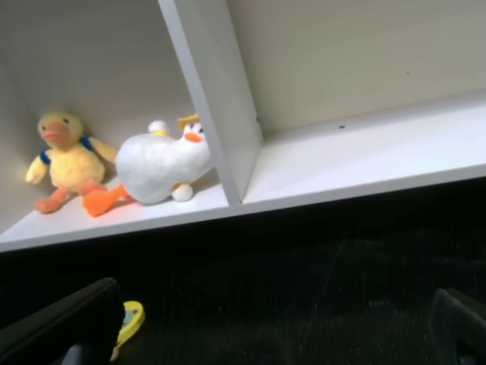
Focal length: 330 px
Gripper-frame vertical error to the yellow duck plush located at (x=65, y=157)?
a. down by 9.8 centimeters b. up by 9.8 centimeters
a
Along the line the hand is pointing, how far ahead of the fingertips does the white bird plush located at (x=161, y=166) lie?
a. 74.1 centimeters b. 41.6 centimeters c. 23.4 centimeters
c
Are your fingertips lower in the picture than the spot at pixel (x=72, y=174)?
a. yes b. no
a
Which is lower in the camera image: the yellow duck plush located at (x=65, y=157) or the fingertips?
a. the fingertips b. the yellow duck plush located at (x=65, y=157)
a
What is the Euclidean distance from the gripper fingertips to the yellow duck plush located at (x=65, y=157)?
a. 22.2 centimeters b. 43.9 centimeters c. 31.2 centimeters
b
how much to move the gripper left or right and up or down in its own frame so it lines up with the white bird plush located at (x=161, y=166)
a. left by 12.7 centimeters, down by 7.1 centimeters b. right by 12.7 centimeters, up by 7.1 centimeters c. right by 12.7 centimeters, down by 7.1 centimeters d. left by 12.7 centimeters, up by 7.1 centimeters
a
